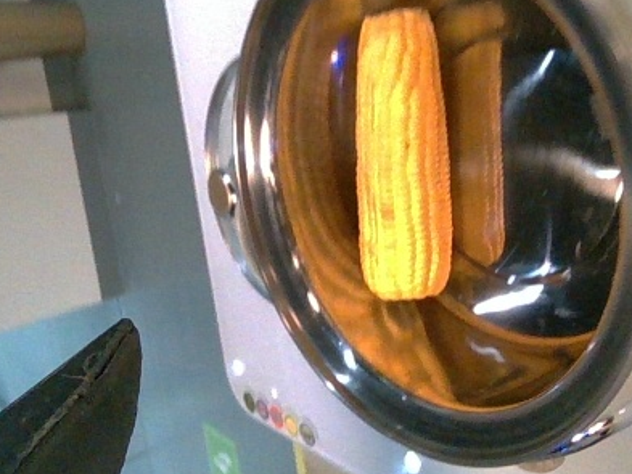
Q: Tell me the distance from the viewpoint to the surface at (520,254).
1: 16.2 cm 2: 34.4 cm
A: 2
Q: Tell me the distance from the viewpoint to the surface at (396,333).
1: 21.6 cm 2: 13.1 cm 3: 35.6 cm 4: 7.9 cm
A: 3
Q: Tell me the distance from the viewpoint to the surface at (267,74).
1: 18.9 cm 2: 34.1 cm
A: 2
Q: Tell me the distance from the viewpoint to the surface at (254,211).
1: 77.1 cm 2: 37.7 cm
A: 2
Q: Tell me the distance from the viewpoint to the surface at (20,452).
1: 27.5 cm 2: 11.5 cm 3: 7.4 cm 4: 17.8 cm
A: 3
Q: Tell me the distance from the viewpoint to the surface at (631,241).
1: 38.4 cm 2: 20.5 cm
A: 2
